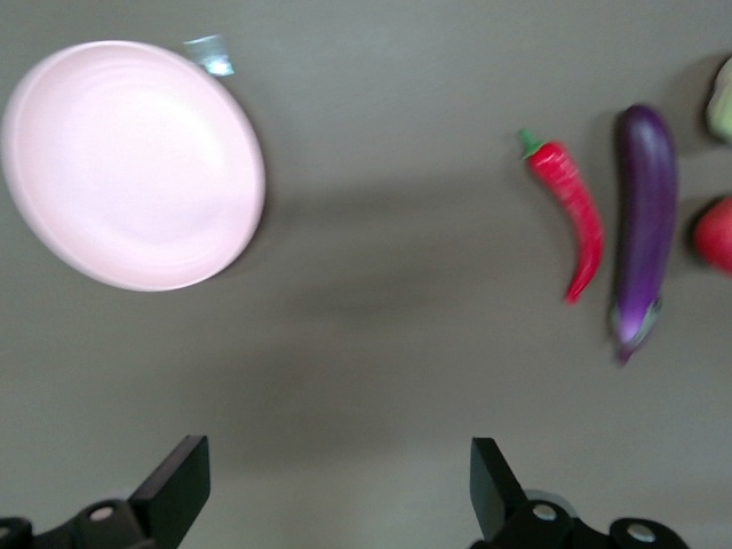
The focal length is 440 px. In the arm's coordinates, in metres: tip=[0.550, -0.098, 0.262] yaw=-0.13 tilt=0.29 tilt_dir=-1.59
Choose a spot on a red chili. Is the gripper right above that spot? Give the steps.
Red chili: pixel (550, 160)
Where the gripper would land: (347, 242)
Error right in the picture ~ 0.175 m
Error up in the picture ~ 0.071 m
Picture right, in the arm's axes = (cos(yaw), sin(yaw)) = (cos(-0.13), sin(-0.13)) = (0.992, -0.130)
Picture up, in the arm's axes = (-sin(yaw), cos(yaw)) = (0.130, 0.992)
Move = error right * picture right + error up * picture up = 0.175 * (0.992, -0.130) + 0.071 * (0.130, 0.992) = (0.183, 0.048) m
Goal = tip + move = (0.550, -0.098) + (0.183, 0.048) = (0.733, -0.050) m
Distance to move = sqrt(0.183**2 + 0.048**2) = 0.189 m
Lined up (within 0.02 m)? 0.189 >= 0.02, so no
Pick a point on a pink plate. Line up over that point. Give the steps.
Pink plate: pixel (133, 157)
Where the gripper would land: (347, 242)
Error right in the picture ~ -0.176 m
Error up in the picture ~ 0.083 m
Picture right, in the arm's axes = (cos(yaw), sin(yaw)) = (cos(-0.13), sin(-0.13)) = (0.992, -0.130)
Picture up, in the arm's axes = (-sin(yaw), cos(yaw)) = (0.130, 0.992)
Move = error right * picture right + error up * picture up = -0.176 * (0.992, -0.130) + 0.083 * (0.130, 0.992) = (-0.164, 0.105) m
Goal = tip + move = (0.550, -0.098) + (-0.164, 0.105) = (0.386, 0.007) m
Distance to move = sqrt((-0.164)**2 + 0.105**2) = 0.195 m
Lined up before moving (within 0.02 m)? 0.195 >= 0.02, so no
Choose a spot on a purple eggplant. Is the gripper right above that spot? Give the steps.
Purple eggplant: pixel (646, 151)
Where the gripper would land: (347, 242)
Error right in the picture ~ 0.248 m
Error up in the picture ~ 0.079 m
Picture right, in the arm's axes = (cos(yaw), sin(yaw)) = (cos(-0.13), sin(-0.13)) = (0.992, -0.130)
Picture up, in the arm's axes = (-sin(yaw), cos(yaw)) = (0.130, 0.992)
Move = error right * picture right + error up * picture up = 0.248 * (0.992, -0.130) + 0.079 * (0.130, 0.992) = (0.256, 0.046) m
Goal = tip + move = (0.550, -0.098) + (0.256, 0.046) = (0.806, -0.052) m
Distance to move = sqrt(0.256**2 + 0.046**2) = 0.260 m
Lined up (within 0.02 m)? 0.260 >= 0.02, so no
